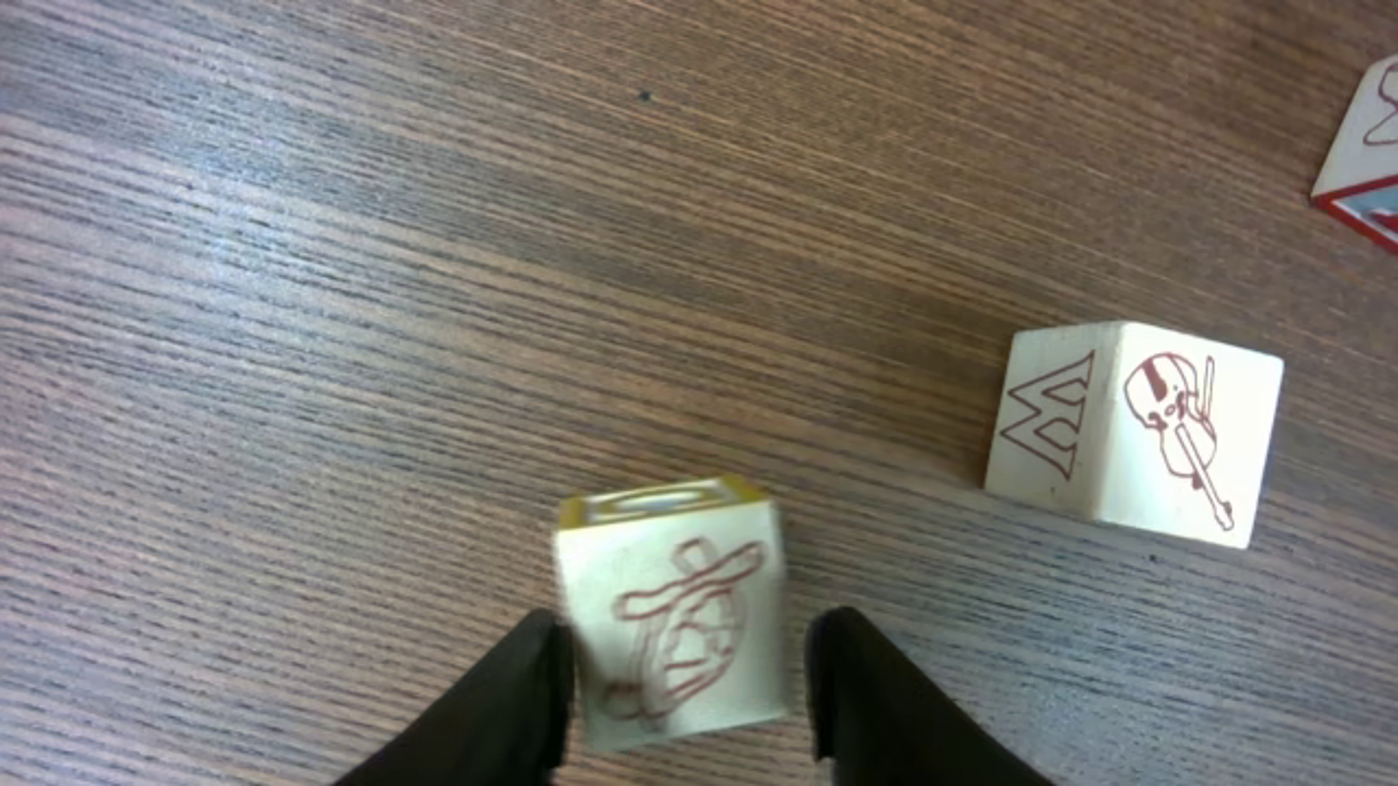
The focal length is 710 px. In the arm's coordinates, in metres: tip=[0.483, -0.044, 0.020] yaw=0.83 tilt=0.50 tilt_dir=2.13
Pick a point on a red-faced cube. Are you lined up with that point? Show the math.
Red-faced cube: at (1357, 186)
Where the gripper would land: (694, 643)
Gap right in the picture ≈ 0.132 m
Gap up in the picture ≈ 0.077 m
Picture right, in the arm's axes = (cos(yaw), sin(yaw)) = (cos(0.83), sin(0.83)) = (0.675, 0.738)
Picture up, in the arm's axes = (-sin(yaw), cos(yaw)) = (-0.738, 0.675)
Move = gap right × picture right + gap up × picture up = 0.132 × (0.675, 0.738) + 0.077 × (-0.738, 0.675) = (0.032, 0.149) m
New position = tip + move = (0.483, -0.044) + (0.032, 0.149) = (0.515, 0.105) m
Distance to move = √(0.032² + 0.149²) = 0.152 m
Lined up (within 0.02 m)? 0.152 ≥ 0.02, so no
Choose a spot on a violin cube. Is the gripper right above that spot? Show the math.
Violin cube: at (1139, 402)
Where the gripper would land: (694, 643)
Gap right in the picture ≈ 0.067 m
Gap up in the picture ≈ 0.034 m
Picture right, in the arm's axes = (cos(yaw), sin(yaw)) = (cos(0.83), sin(0.83)) = (0.675, 0.738)
Picture up, in the arm's axes = (-sin(yaw), cos(yaw)) = (-0.738, 0.675)
Move = gap right × picture right + gap up × picture up = 0.067 × (0.675, 0.738) + 0.034 × (-0.738, 0.675) = (0.020, 0.072) m
New position = tip + move = (0.483, -0.044) + (0.020, 0.072) = (0.503, 0.028) m
Distance to move = √(0.020² + 0.072²) = 0.075 m
Lined up (within 0.02 m)? 0.075 ≥ 0.02, so no
